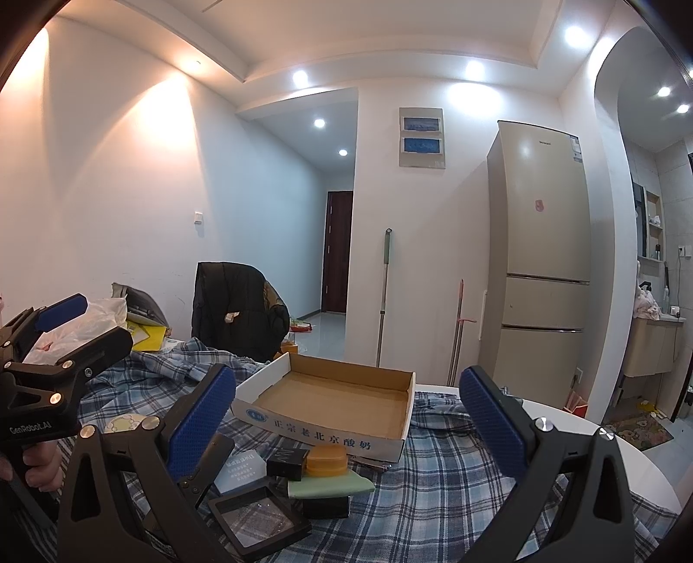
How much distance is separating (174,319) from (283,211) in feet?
6.615

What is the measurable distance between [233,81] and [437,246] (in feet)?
7.038

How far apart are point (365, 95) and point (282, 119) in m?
1.158

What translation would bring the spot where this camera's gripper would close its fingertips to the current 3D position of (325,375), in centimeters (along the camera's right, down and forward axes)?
(-3.9, 12.4, 34.8)

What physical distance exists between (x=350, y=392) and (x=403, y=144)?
5.725ft

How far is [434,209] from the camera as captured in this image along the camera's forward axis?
1629mm

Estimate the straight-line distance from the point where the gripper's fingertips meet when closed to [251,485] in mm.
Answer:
188

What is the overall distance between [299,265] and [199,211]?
2045mm

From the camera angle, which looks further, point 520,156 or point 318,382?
point 520,156

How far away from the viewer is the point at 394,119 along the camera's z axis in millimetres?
1645

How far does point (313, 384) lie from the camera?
17.80 inches

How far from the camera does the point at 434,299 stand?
166.2cm

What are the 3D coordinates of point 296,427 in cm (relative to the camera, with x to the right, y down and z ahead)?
(-5.9, 16.9, 29.1)

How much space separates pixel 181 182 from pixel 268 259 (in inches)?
60.11

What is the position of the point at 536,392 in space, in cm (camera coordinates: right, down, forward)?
(101.3, 54.8, 106.2)

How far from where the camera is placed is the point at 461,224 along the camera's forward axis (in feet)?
5.188

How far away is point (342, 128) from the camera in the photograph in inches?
102.92

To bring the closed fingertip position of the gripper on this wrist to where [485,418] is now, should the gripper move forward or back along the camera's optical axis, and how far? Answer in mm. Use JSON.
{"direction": "back", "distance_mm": 50}

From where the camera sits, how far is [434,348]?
1.673 m

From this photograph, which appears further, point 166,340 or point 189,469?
point 166,340

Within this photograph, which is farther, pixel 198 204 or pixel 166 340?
pixel 198 204

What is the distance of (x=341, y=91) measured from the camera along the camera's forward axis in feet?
5.853

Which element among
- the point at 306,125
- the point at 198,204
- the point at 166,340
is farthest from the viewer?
the point at 306,125

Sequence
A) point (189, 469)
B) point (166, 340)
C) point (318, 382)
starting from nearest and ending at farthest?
point (189, 469), point (318, 382), point (166, 340)

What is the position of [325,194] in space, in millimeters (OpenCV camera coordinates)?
(-362, -1683, 4542)

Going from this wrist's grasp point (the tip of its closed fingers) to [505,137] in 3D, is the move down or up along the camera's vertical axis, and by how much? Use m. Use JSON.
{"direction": "up", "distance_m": 0.808}

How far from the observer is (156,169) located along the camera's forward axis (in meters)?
1.398
